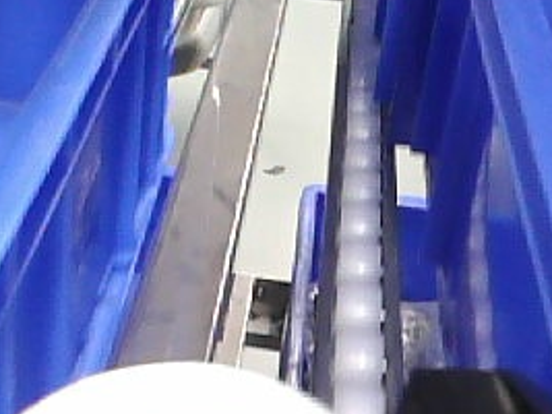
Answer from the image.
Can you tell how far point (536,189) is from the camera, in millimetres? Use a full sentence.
From where the picture was taken, point (536,189) is about 275 mm away.
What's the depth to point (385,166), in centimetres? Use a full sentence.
The depth of point (385,166) is 61.6 cm.
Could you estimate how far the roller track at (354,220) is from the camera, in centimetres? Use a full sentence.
From the lens, the roller track at (354,220) is about 56.4 cm away.
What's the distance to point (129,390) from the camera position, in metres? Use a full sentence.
The distance between the lens and point (129,390) is 0.103 m.
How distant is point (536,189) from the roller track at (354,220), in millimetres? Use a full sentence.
The straight-line distance between the roller track at (354,220) and point (536,189) is 290 mm.
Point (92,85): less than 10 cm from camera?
no
